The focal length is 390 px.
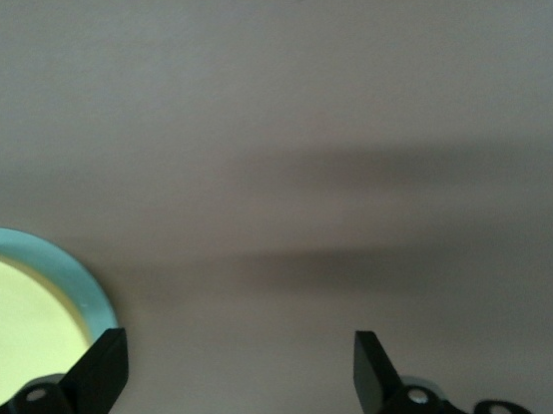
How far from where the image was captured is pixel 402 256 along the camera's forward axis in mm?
287

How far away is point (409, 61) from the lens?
25.2 cm

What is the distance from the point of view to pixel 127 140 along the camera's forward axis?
0.896ft

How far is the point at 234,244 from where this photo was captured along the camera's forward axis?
0.950 ft

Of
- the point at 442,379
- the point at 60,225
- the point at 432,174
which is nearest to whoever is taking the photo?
the point at 432,174

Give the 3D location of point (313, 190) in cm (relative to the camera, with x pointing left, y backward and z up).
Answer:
(-2.7, -27.7, 1.2)

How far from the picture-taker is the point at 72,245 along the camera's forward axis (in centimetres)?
29.5

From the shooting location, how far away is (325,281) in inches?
11.59

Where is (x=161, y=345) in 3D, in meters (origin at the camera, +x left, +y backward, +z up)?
(0.094, -0.315, -0.113)

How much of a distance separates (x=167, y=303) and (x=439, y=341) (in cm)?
21.6

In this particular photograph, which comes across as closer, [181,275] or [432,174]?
[432,174]

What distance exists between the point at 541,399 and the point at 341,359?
0.164 m

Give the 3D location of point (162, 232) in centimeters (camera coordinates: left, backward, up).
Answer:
(8.6, -29.0, -1.9)

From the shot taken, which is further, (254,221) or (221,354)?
(221,354)

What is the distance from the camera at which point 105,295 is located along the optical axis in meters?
0.300

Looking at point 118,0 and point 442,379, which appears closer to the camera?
point 118,0

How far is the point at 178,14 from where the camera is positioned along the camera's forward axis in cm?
25.0

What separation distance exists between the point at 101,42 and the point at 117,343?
0.209 m

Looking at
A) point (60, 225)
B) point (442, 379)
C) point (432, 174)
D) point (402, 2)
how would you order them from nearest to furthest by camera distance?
1. point (402, 2)
2. point (432, 174)
3. point (60, 225)
4. point (442, 379)

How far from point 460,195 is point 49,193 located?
30.0 centimetres

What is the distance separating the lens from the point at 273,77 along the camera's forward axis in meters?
0.258

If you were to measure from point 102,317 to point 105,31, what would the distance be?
0.678 ft

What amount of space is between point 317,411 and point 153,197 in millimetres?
222
